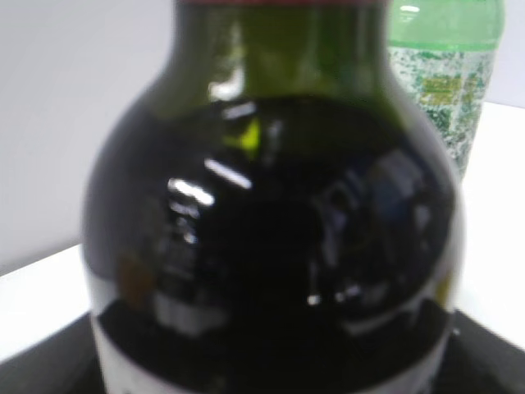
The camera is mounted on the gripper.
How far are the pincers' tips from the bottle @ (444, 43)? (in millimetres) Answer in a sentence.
Distance is 113 millimeters.
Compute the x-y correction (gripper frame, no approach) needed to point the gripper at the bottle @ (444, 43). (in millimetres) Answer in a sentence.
Move the gripper 65 millimeters to the right and 69 millimeters up.
